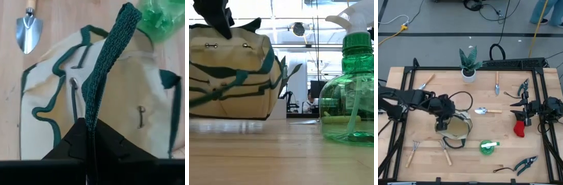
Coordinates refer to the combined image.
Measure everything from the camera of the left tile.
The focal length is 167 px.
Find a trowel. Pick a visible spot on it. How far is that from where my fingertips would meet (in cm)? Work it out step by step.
Where the fingertips would meet: pixel (85, 123), depth: about 11.0 cm
Trowel: pixel (28, 31), depth: about 30.7 cm
Forward = object depth - fingertip depth = 30.7 - 11.0 = 19.7 cm
Right of the fingertips: about -8.7 cm
Down from the fingertips: about -13.5 cm
Distance = sqrt(forward^2 + right^2 + down^2) = sqrt(19.7^2 + (-8.7)^2 + (-13.5)^2) = 25.4 cm
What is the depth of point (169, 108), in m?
0.281
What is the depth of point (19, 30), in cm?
30.8
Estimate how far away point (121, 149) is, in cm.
6.4
